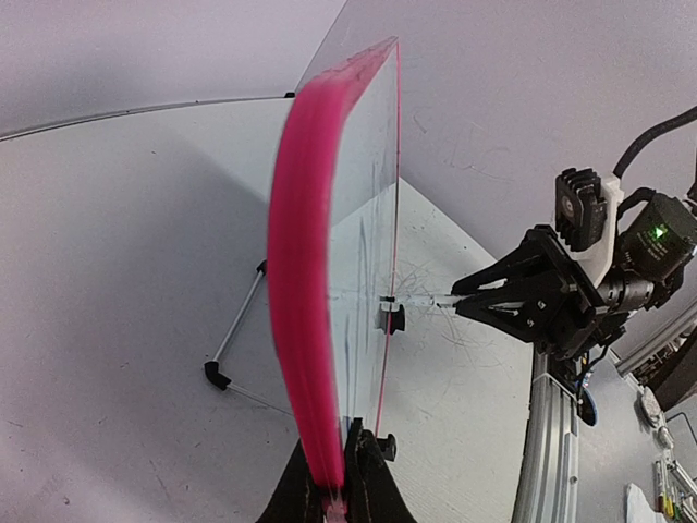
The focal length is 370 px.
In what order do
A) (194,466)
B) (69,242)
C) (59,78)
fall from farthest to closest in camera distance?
(59,78) > (69,242) > (194,466)

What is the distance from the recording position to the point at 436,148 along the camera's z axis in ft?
2.462

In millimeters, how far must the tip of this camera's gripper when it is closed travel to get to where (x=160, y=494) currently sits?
185

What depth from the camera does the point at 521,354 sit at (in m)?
0.534

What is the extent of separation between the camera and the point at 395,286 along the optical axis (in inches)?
19.25

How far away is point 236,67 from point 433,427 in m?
0.661

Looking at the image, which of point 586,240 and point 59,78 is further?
point 59,78

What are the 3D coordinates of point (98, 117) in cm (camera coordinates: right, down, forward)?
(-34.6, -19.7, 43.1)

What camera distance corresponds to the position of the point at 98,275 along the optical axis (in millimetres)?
275

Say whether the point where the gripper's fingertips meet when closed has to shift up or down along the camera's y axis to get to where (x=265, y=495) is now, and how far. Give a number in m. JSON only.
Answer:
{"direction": "down", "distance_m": 0.121}

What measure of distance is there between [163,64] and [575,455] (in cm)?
83.6

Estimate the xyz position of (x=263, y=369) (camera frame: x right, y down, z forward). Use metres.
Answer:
(-0.065, 0.098, 0.303)

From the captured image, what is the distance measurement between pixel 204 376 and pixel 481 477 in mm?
300

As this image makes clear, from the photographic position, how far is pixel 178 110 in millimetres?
523

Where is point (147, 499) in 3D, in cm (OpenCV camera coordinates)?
(-12.5, 15.9, 18.2)

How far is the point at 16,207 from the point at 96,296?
0.136m

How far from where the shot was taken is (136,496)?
7.08 inches

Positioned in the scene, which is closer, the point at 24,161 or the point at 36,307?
the point at 36,307

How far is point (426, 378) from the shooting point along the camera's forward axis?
0.395 metres

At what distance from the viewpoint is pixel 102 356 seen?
0.763ft

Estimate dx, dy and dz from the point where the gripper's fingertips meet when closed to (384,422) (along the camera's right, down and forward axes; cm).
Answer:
(4.3, 10.7, 23.2)

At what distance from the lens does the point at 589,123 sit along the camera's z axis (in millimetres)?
581

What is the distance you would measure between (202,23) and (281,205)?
1.959 feet

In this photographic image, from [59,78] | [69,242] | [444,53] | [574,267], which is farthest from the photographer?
[444,53]

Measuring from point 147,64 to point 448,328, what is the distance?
0.577 m

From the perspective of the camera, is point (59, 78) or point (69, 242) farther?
point (59, 78)

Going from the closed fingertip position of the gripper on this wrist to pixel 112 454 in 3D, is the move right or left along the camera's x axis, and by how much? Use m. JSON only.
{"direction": "left", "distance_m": 0.151}
